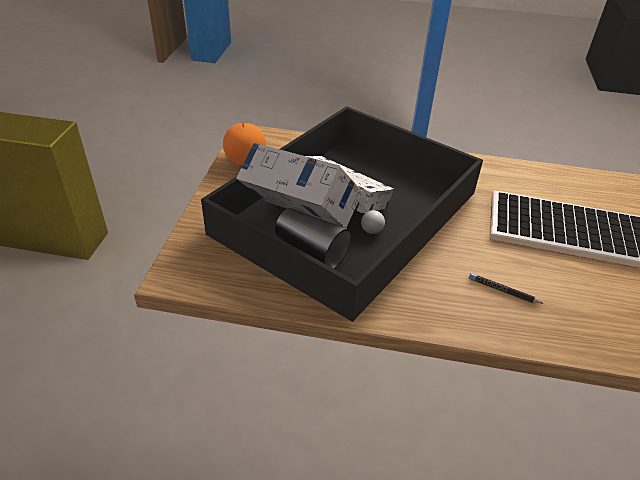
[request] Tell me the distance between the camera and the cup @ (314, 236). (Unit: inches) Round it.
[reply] That's 33 inches.
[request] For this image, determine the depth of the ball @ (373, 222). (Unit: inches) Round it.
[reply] Looks like 36 inches.
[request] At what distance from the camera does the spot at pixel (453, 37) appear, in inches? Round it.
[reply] That's 144 inches.
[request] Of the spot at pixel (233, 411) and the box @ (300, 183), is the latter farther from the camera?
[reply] no
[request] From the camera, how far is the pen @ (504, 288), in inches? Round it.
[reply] It's 34 inches away.
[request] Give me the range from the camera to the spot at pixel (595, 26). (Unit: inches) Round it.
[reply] 153 inches.
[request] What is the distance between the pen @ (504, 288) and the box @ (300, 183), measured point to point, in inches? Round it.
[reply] The distance is about 14 inches.
